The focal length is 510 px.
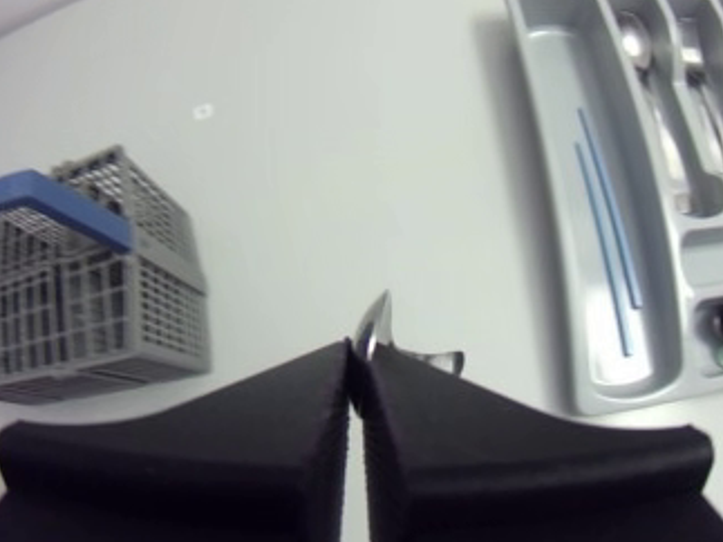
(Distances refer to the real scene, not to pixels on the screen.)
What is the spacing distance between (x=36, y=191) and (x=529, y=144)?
36.0 cm

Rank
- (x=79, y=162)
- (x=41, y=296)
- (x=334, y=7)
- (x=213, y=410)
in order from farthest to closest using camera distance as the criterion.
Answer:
(x=334, y=7) → (x=79, y=162) → (x=41, y=296) → (x=213, y=410)

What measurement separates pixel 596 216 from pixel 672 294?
0.09m

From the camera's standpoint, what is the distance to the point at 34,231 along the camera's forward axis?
0.31 meters

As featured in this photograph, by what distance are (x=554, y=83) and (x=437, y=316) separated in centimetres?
23.3

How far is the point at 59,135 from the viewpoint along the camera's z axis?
491 mm

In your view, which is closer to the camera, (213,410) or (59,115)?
(213,410)

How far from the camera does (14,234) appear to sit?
0.32m

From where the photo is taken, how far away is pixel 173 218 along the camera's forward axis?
37.7 cm

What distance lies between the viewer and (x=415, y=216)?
0.40 m

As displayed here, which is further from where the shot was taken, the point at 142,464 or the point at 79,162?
the point at 79,162

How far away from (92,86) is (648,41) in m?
0.59

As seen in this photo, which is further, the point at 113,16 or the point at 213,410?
the point at 113,16

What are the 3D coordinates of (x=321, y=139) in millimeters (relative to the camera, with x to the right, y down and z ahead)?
(-35, -113, 430)

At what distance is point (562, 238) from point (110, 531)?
33.0 cm

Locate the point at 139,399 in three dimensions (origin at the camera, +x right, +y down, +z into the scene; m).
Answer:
(-0.184, 0.111, 0.391)

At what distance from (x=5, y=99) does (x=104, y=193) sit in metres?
0.41

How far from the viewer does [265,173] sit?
0.43m

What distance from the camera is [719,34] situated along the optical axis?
35.1 centimetres

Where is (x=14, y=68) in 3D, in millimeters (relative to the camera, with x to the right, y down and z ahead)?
(-488, -269, 549)

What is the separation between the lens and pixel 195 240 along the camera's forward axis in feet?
1.38

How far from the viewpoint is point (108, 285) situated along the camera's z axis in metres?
0.29

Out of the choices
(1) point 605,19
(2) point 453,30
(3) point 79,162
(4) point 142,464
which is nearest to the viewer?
(4) point 142,464
